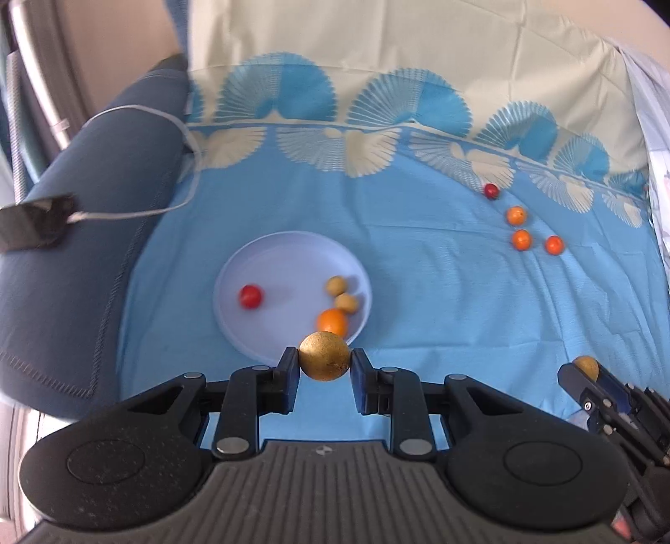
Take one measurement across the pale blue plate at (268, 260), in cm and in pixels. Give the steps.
Physical size ≈ 19.7 cm
Opposite edges: (214, 315), (367, 273)
Size in the image = √((367 - 214)² + (315 - 273)²) = 159 px
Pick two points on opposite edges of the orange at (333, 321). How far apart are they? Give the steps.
Physical size ≈ 3.6 cm
Opposite edges: (317, 316), (348, 326)
Size in the image = √((348 - 317)² + (326 - 316)²) = 33 px
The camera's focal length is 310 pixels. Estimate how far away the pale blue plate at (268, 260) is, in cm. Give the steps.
Depth = focal length · physical size / size in the image = 310 · 19.7 / 159 = 38.4 cm
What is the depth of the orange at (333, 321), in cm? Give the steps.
Depth = focal length · physical size / size in the image = 310 · 3.6 / 33 = 33.8 cm
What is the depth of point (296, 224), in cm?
46.3
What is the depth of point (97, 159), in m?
0.327
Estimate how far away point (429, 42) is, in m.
0.463
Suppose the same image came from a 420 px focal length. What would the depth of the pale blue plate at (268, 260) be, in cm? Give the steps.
Depth = focal length · physical size / size in the image = 420 · 19.7 / 159 = 52.0 cm
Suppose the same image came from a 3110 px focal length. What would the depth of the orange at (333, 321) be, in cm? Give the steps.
Depth = focal length · physical size / size in the image = 3110 · 3.6 / 33 = 339.3 cm
